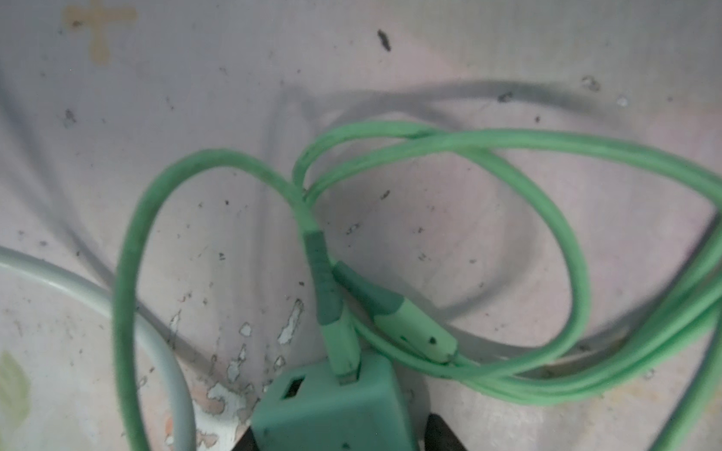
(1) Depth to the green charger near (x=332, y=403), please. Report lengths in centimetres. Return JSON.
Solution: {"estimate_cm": 6.8}
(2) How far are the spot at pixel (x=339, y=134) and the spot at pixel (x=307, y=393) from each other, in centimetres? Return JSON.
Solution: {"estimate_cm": 6.9}
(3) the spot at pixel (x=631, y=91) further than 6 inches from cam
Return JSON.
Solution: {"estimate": false}
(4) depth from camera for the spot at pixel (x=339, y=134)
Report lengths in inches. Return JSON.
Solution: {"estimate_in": 3.5}
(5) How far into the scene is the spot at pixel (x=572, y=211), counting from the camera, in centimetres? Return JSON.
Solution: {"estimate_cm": 8.6}
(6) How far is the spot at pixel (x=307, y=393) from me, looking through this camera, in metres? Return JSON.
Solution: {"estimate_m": 0.073}
